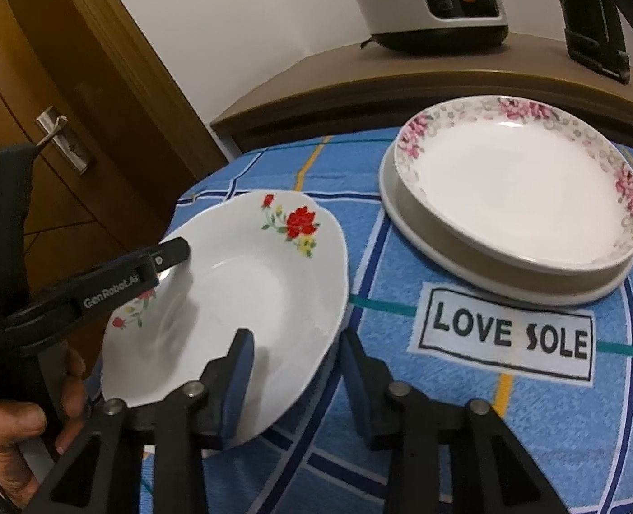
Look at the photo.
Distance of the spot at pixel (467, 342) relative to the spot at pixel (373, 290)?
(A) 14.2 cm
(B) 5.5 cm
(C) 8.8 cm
B

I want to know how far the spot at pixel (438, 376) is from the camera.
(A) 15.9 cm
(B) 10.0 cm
B

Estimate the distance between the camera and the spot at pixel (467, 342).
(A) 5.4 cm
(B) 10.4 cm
B

